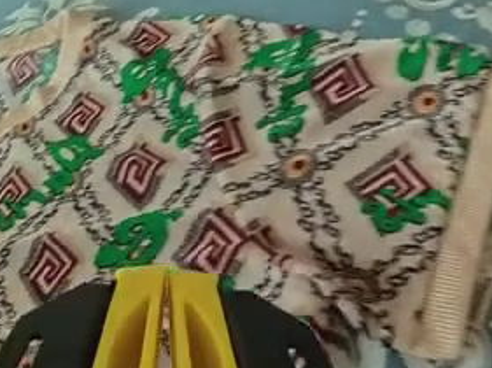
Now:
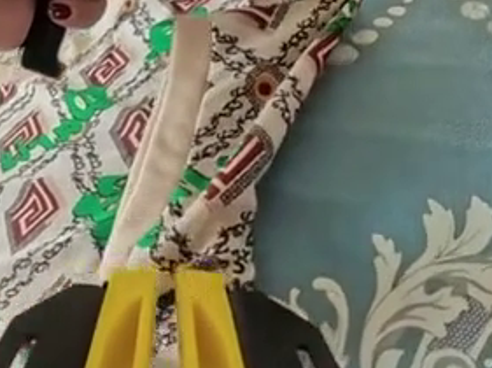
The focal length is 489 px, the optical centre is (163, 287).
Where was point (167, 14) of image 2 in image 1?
[131, 57]
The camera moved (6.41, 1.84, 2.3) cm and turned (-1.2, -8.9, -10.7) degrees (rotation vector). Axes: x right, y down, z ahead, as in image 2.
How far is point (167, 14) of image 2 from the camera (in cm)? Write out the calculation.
Match in image 1: (131, 57)
Lens distortion: too large to triangulate
Estimated depth ≈ 35.2 cm
